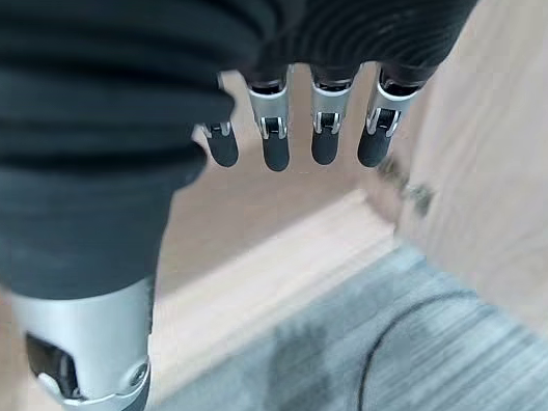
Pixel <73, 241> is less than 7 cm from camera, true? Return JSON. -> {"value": true}
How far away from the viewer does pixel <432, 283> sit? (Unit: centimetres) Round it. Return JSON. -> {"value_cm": 54}
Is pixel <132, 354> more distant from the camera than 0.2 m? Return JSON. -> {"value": false}
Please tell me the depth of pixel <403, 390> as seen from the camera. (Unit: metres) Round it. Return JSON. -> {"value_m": 0.45}
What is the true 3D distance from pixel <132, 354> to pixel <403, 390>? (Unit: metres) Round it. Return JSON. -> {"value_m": 0.49}
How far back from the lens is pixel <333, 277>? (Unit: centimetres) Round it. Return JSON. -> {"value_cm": 55}
